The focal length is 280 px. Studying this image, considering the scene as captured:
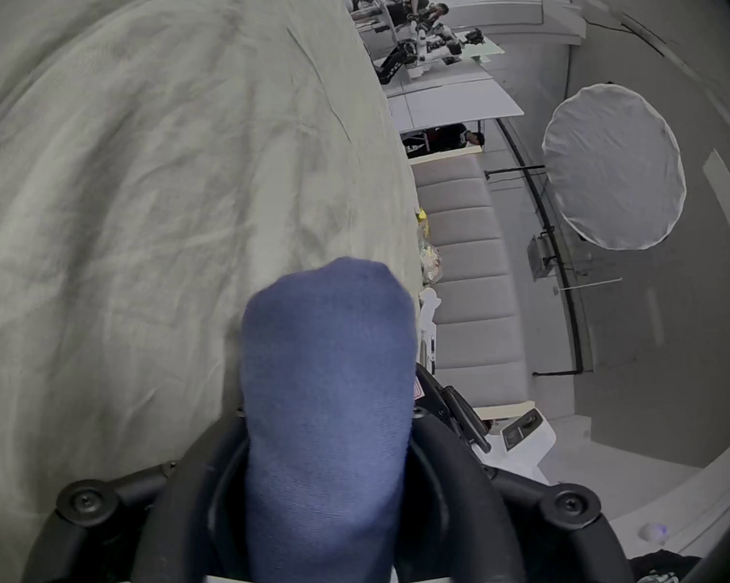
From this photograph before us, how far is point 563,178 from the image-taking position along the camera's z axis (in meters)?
1.177

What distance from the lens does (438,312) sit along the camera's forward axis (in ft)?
3.370

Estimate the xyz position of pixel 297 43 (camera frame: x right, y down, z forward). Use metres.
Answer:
(-0.045, -0.189, 0.149)

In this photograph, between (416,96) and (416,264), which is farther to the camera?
(416,96)

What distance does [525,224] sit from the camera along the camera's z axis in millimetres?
6689

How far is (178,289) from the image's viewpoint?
0.060m

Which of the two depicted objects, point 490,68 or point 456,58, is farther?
point 490,68

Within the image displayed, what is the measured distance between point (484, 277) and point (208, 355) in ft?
3.522

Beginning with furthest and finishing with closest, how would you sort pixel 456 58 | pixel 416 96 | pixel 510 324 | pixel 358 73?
1. pixel 416 96
2. pixel 456 58
3. pixel 510 324
4. pixel 358 73

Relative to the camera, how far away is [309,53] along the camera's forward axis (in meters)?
0.171

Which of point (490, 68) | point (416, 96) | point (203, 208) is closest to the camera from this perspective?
point (203, 208)

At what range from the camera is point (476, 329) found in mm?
967

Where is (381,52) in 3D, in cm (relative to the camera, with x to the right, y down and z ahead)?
(43.4, -405.8, 355.0)

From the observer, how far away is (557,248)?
18.725ft

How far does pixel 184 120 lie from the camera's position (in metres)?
0.061

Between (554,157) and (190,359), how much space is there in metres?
1.698

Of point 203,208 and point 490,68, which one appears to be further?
point 490,68

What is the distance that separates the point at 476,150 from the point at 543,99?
7503 millimetres

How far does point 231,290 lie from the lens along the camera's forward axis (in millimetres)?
81

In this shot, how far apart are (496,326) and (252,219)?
1.017 m

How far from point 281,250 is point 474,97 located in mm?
3526

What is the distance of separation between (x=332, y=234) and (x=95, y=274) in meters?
0.144

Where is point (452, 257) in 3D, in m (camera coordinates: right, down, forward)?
(0.351, -0.133, 1.074)
